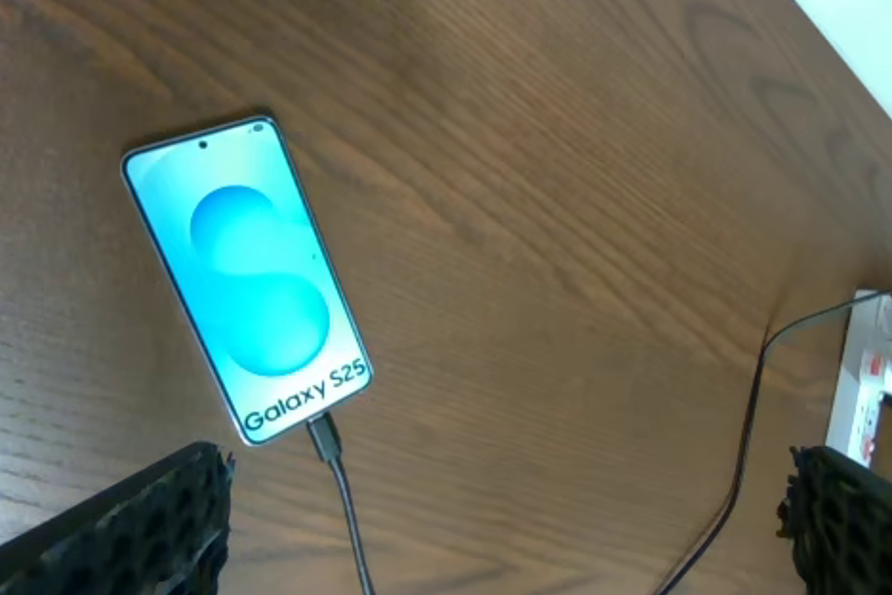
Query: I need the width of the phone.
Result: 2.6 inches wide.
Query: Before I go further, how long is the phone?
Result: I'd guess 5.7 inches.
Query: What's the camera's distance to the phone?
Result: Close to 11.0 inches.
